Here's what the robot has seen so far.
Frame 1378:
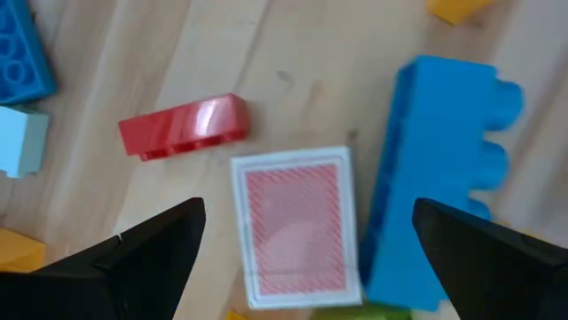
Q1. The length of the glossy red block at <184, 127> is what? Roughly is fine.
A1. 7 centimetres.

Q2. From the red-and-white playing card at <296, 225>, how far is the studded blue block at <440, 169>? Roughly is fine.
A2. 8 centimetres.

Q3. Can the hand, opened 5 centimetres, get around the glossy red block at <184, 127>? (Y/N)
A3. Y.

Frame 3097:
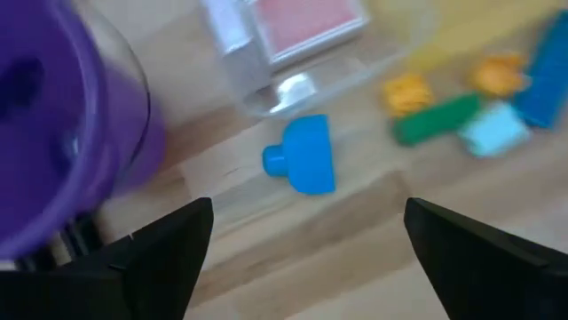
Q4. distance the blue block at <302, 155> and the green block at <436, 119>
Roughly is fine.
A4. 11 centimetres.

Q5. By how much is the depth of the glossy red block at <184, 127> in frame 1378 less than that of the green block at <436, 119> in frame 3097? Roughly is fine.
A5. 8 centimetres.

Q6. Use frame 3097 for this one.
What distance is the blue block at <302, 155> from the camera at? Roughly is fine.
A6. 24 centimetres.

